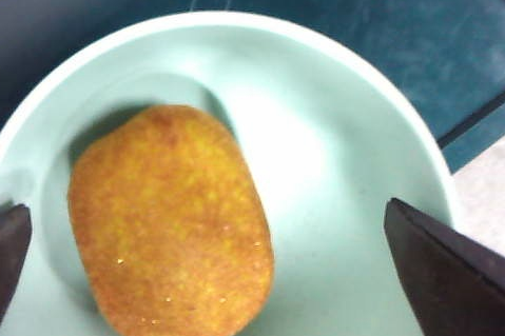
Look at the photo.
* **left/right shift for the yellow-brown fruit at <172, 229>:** Left 1.1cm
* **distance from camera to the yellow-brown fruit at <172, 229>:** 12.9cm
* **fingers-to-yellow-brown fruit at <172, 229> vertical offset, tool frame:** Down 0.7cm
